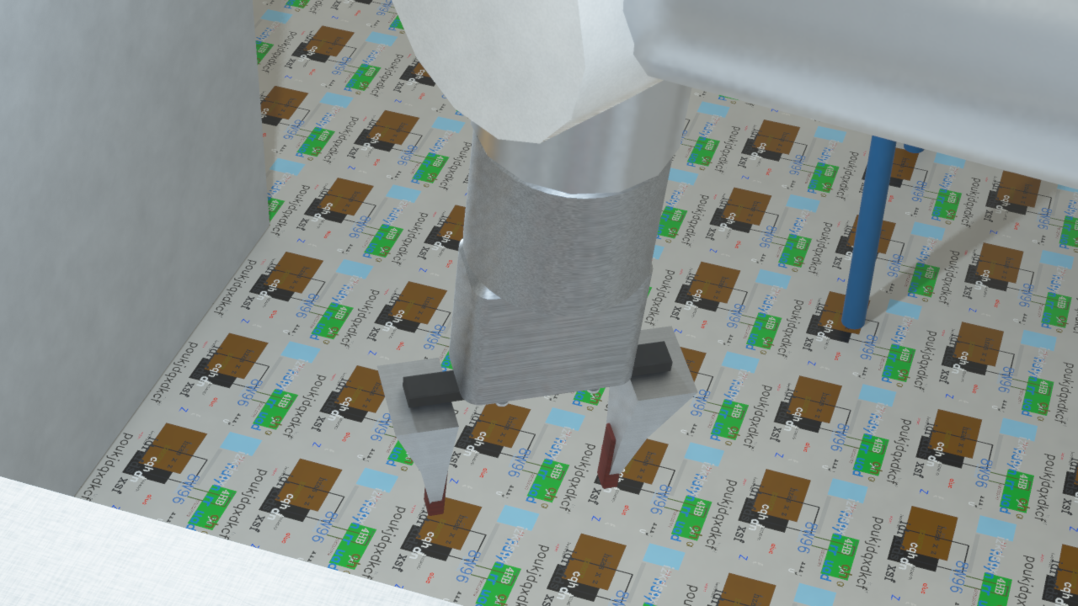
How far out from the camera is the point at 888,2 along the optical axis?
47.3 cm

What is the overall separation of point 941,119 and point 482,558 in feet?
5.455

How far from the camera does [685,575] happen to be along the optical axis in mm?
2091

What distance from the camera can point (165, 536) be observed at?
124.2 centimetres

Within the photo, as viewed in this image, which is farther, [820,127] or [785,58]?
[820,127]

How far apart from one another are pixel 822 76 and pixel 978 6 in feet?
0.168

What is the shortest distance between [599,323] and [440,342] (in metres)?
1.671

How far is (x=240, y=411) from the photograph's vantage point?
7.414 ft

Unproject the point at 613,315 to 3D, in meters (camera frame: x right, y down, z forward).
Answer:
(0.026, 0.004, 0.691)

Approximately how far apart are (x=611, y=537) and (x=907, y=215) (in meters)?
0.692

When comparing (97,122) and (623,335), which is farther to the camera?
(97,122)

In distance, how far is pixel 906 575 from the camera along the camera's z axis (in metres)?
2.099

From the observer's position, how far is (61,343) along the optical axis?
6.684ft

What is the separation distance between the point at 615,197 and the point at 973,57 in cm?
18.1

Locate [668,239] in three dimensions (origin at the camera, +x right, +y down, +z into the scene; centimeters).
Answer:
(16.2, -8.0, 251.6)

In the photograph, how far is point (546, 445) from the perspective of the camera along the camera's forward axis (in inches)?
87.84

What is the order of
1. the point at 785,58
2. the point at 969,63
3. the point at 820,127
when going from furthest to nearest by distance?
the point at 820,127
the point at 785,58
the point at 969,63

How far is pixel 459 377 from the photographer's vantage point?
710mm

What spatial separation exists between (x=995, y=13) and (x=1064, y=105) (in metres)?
0.027

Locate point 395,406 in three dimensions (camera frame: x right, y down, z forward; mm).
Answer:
(-51, 37, 717)

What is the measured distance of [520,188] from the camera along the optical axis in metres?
0.621

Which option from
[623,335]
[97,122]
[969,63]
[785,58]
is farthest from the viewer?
[97,122]
